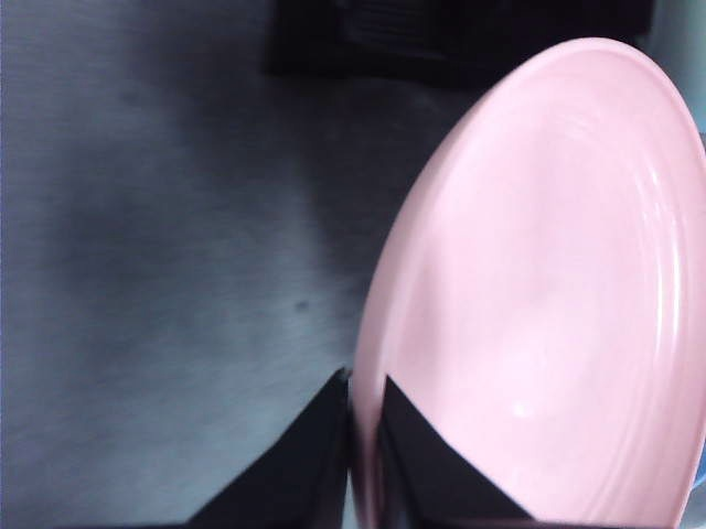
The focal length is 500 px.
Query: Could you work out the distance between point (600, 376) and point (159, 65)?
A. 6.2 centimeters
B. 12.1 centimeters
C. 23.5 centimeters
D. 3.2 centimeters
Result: C
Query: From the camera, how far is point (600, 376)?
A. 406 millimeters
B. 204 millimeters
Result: B
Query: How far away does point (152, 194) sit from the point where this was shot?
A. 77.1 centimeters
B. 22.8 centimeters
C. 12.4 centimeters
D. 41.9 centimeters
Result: B
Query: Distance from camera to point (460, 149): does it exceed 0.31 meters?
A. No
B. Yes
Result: A
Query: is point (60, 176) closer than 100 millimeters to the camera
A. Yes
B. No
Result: B
